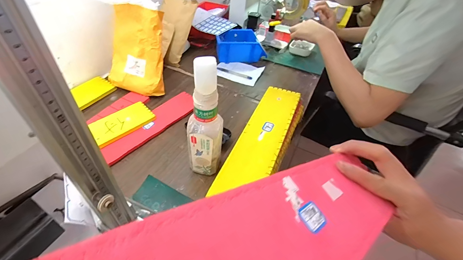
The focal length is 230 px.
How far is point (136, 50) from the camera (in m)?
0.592
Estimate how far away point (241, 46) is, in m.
0.785
